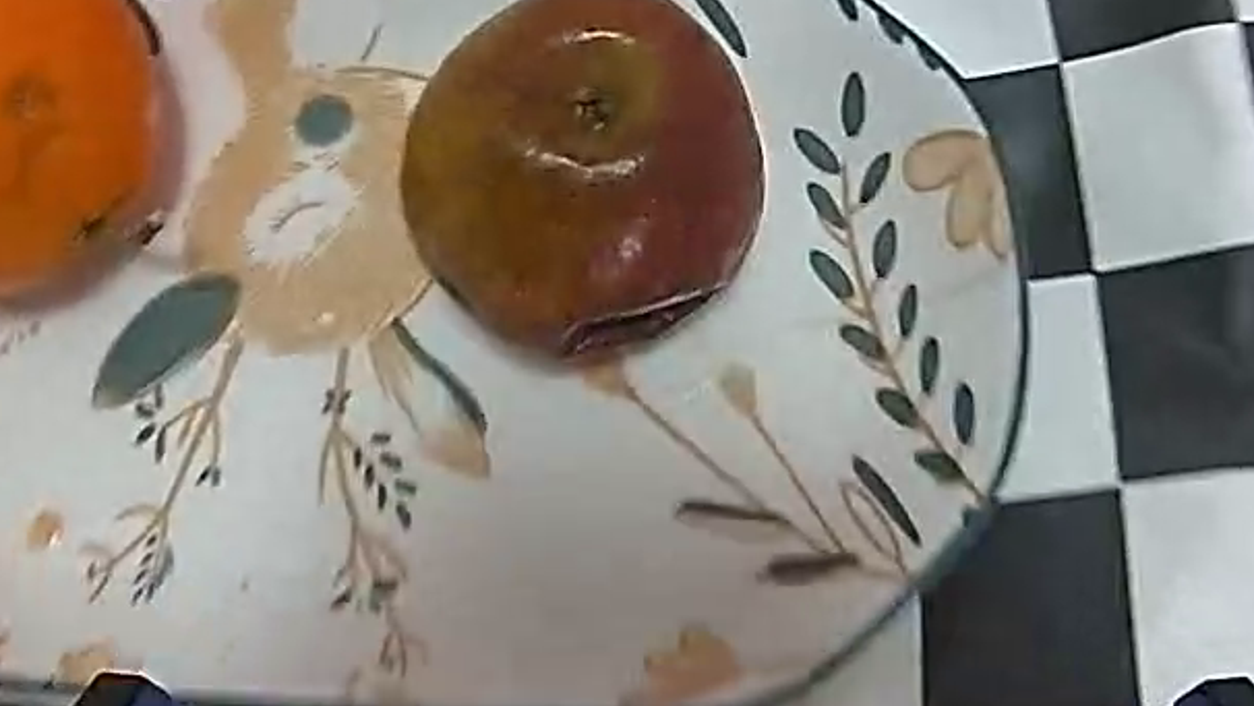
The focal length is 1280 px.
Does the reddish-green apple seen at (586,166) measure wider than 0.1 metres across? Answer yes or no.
no
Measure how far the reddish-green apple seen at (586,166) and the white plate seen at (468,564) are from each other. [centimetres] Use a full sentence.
As the crow flies, the reddish-green apple seen at (586,166) to the white plate seen at (468,564) is 8.1 centimetres.
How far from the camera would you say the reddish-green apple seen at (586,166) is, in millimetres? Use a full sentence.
Looking through the camera, the reddish-green apple seen at (586,166) is about 208 millimetres away.
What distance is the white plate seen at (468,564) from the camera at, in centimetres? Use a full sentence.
The depth of the white plate seen at (468,564) is 23.7 centimetres.
